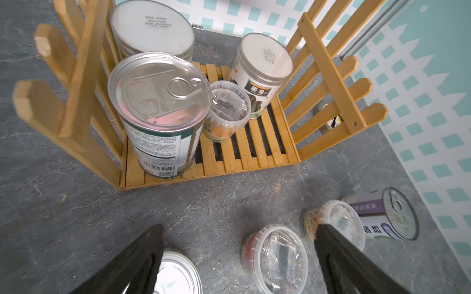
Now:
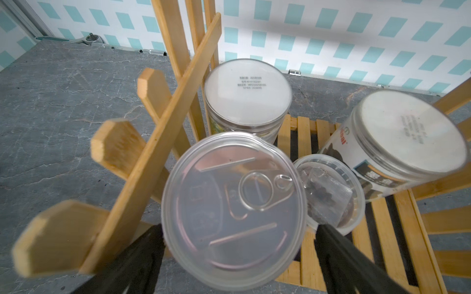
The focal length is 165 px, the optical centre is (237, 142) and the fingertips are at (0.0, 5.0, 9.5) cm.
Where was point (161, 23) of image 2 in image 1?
out of view
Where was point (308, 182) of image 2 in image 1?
[218, 100]
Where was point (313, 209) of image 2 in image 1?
[222, 115]
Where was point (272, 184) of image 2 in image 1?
[189, 84]
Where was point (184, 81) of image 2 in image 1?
[92, 9]
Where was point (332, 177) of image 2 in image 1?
[232, 95]
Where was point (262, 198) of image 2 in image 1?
[184, 92]
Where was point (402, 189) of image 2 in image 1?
[270, 96]
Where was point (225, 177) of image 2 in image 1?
[154, 81]
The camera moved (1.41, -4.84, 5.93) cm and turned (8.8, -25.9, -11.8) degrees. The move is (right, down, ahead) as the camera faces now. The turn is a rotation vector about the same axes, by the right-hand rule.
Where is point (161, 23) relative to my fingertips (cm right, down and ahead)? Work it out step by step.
Same point in image 1: out of view, so can't triangulate
Estimated depth ≈ 9.0 cm
Right of the camera ≈ -4.2 cm
Down from the camera ≈ -6.1 cm
Offset = (right, down, depth) − fingertips = (-4.2, -6.1, 9.0) − (0.0, 5.0, 9.5) = (-4.2, -11.1, -0.5) cm
If I closed now, would that point be between the fingertips? no
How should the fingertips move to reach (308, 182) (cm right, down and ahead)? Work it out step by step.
Same point in image 1: (218, 100)
Lens distortion: small, but non-square pixels can throw off triangulation
Estimated depth ≈ 15.5 cm
Right of the camera ≈ 6.7 cm
Down from the camera ≈ 3.5 cm
Offset = (right, down, depth) − fingertips = (6.7, 3.5, 15.5) − (0.0, 5.0, 9.5) = (6.7, -1.5, 6.0) cm
If I closed now, would that point be between the fingertips? no
